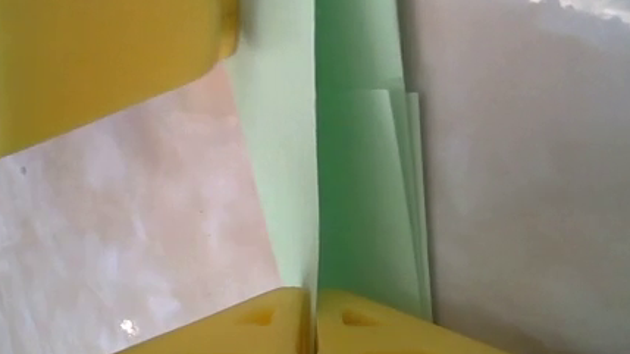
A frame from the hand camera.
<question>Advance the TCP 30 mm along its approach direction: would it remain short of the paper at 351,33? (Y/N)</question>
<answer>N</answer>
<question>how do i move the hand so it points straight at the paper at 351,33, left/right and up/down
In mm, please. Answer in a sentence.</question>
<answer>Lining the jaws up with the paper at 351,33 requires a translation of 6 mm to the right and 42 mm up.</answer>
